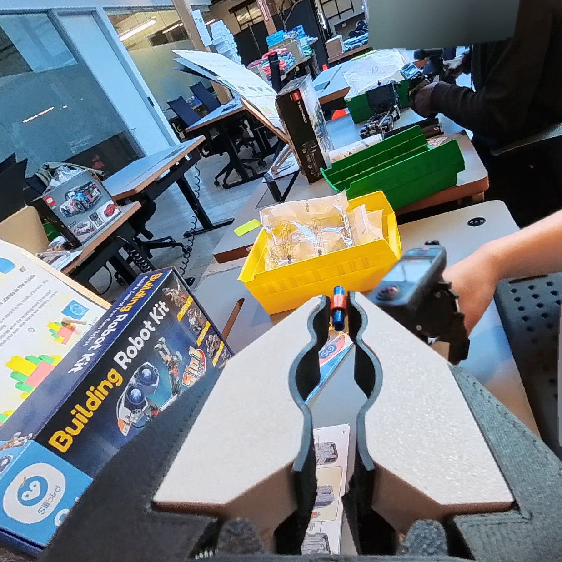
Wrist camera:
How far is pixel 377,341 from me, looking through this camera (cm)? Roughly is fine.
About 10 cm from the camera.

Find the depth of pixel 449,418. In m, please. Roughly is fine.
It's roughly 0.07 m from the lens.

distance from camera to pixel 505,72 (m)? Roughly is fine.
I'd estimate 0.90 m.

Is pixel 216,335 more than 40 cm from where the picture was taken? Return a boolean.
True

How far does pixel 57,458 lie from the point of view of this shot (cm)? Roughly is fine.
About 34 cm.

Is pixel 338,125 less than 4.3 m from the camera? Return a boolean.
True

